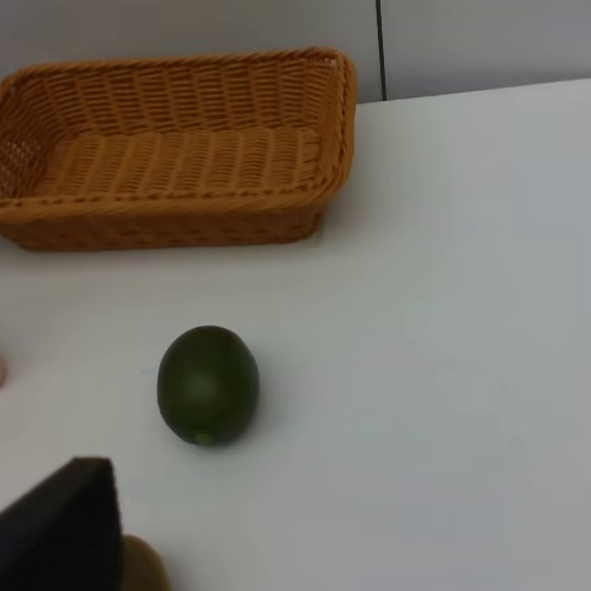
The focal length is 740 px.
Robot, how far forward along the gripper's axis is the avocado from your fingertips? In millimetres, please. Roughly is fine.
262mm from the fingertips.

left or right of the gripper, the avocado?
Confirmed: left.

